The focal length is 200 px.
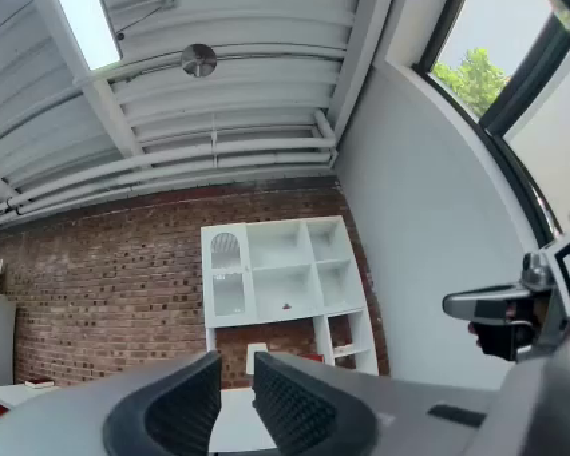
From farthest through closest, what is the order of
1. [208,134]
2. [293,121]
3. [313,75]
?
[293,121], [208,134], [313,75]

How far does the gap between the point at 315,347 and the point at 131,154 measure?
2.177 m

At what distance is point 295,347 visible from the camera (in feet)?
4.290

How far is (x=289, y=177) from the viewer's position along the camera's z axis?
2009 millimetres

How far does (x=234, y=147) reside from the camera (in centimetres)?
148.2

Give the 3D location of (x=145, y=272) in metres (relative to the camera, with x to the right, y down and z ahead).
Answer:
(-1.096, 0.338, 1.329)

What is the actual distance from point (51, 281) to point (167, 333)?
135.8 centimetres

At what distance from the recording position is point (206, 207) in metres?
1.694

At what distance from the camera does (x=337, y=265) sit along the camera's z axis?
4.664 ft

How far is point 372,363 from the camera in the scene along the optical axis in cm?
109.0

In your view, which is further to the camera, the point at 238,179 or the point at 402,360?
the point at 238,179

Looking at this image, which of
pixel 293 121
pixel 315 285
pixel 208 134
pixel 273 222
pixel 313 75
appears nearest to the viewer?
pixel 315 285

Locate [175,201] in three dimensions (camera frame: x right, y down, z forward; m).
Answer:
(-0.980, -0.266, 1.675)

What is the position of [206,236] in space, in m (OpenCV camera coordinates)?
(-0.499, 0.046, 1.235)

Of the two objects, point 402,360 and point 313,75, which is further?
point 313,75

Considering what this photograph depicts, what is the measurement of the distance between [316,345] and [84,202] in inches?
100.16

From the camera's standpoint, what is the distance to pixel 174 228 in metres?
1.552

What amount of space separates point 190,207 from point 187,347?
45.87 inches

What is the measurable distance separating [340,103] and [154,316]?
2249mm

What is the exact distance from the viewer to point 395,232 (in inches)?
55.62

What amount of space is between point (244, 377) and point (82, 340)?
4.462 feet

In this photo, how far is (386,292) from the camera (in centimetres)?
150.2
